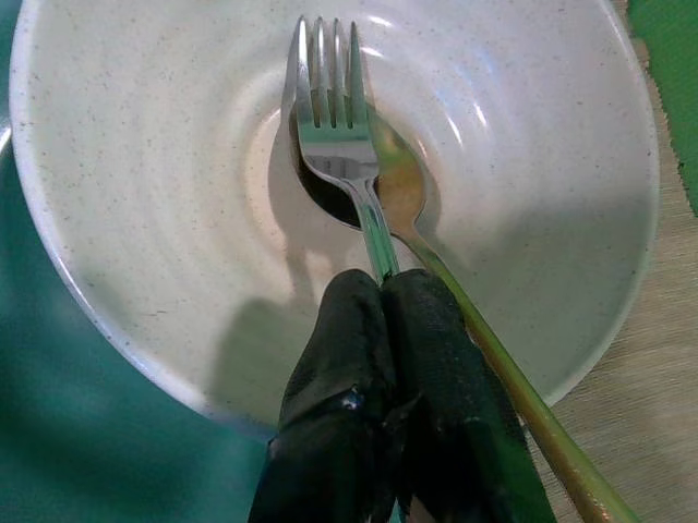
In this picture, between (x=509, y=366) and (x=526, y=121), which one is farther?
(x=526, y=121)

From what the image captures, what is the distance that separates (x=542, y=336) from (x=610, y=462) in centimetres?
10.0

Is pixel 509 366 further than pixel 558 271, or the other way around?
pixel 558 271

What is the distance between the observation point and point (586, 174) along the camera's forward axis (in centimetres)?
14.8

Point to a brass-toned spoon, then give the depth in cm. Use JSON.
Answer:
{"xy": [409, 201], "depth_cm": 15.5}

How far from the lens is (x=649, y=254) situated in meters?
0.13

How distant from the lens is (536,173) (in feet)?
0.52

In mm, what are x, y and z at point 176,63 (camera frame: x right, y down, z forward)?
(-49, -55, 125)

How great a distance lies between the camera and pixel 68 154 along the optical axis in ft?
0.32

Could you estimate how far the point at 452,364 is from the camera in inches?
2.59

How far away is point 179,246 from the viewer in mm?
119

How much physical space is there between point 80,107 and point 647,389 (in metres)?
0.24

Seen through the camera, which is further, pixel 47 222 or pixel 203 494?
pixel 203 494

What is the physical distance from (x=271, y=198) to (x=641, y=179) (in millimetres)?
117

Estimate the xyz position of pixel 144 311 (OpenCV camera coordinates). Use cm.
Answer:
(-4.5, 1.2, 9.7)

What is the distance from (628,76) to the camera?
139mm

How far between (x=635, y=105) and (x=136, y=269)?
0.501 ft

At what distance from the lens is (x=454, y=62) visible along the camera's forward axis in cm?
16.0

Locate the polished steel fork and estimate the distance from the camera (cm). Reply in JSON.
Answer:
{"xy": [333, 130], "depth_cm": 15.1}

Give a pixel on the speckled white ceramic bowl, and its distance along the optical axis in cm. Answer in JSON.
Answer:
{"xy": [141, 141], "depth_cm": 11.8}
